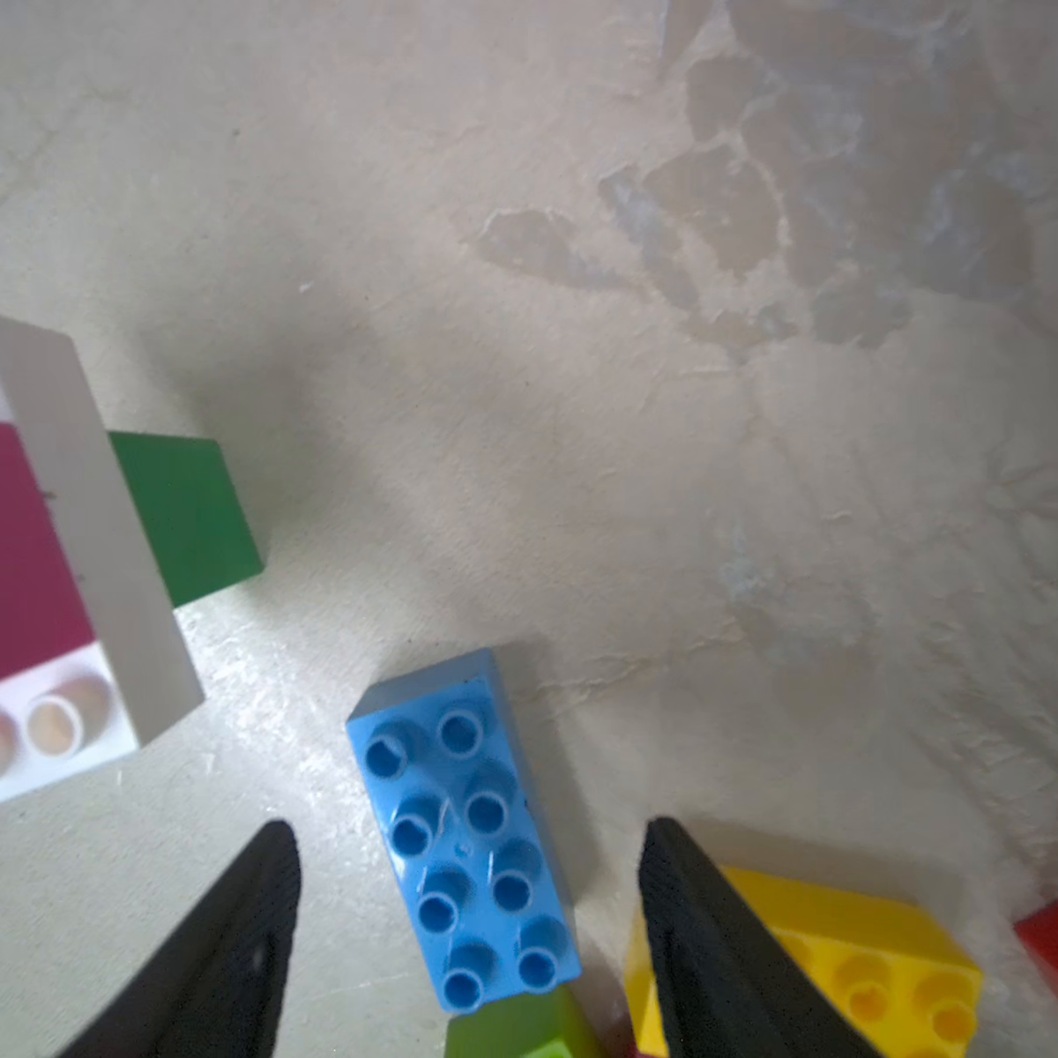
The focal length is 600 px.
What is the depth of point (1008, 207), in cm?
12.6
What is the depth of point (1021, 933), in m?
0.14
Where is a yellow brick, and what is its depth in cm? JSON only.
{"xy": [859, 943], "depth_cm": 12.2}
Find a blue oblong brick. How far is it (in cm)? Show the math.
Location: (462, 832)
Edge pixels: (391, 857), (534, 816)
Size in pixels = √((534 − 391)² + (857 − 816)²) = 149 px
Real size ≈ 3.1 cm
Distance = focal length × real size / size in pixels = 600 × 3.1 / 149 = 12.5 cm
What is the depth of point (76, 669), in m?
0.09
